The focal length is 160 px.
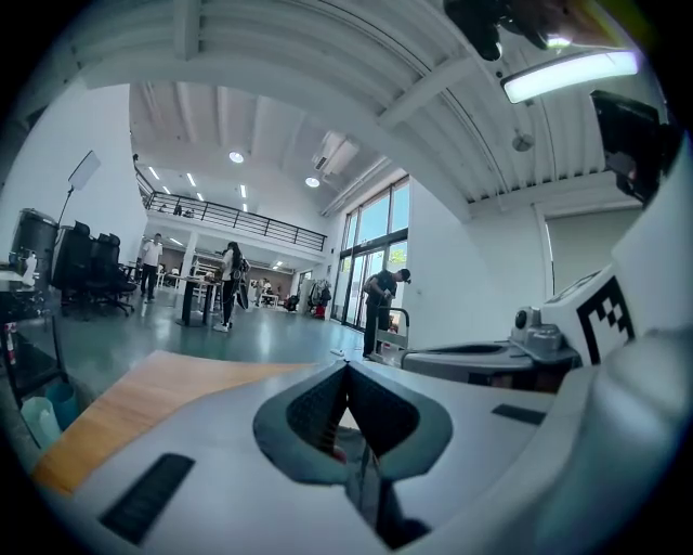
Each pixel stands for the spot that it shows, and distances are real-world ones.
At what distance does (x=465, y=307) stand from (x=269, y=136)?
6.857 metres

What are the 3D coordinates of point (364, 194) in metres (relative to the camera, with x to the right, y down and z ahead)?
(0.663, -2.785, 4.999)

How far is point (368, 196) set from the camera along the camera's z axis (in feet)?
16.736

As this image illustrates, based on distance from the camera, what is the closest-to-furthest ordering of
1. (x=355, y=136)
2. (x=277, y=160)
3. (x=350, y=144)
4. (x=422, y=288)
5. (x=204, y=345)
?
(x=355, y=136) → (x=204, y=345) → (x=422, y=288) → (x=350, y=144) → (x=277, y=160)

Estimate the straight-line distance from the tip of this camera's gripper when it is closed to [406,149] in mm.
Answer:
1959

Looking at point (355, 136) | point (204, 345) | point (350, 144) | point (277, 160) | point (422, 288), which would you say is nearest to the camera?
point (355, 136)

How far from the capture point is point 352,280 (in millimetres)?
5369

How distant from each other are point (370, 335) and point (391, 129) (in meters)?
2.582

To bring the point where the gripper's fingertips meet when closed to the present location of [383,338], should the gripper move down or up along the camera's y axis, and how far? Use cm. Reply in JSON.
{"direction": "down", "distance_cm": 70.8}

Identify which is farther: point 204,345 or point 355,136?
point 204,345

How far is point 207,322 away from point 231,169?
5.724 meters

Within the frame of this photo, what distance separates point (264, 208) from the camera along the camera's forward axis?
5.855m

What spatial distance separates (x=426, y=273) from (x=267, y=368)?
2.897m

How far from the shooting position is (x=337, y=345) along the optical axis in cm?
311.8

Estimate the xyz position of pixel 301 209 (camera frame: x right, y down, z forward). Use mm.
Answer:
(-1791, -2911, 6429)

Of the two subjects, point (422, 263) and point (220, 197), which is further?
point (220, 197)

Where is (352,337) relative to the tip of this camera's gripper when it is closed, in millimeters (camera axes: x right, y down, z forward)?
(191, 1371, 3706)

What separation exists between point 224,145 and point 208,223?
3.032 meters

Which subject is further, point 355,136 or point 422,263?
point 422,263

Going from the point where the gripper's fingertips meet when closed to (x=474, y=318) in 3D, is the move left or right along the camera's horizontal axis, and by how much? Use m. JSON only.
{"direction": "right", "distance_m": 1.870}

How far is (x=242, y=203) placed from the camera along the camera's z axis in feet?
18.121

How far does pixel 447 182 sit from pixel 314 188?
5.846m

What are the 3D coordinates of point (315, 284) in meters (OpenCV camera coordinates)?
(-1.101, 0.216, 6.205)

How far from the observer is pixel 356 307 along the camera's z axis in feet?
16.015

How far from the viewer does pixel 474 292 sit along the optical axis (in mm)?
2022

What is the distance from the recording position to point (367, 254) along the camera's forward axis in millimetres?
4917

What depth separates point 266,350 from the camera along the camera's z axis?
2.174 metres
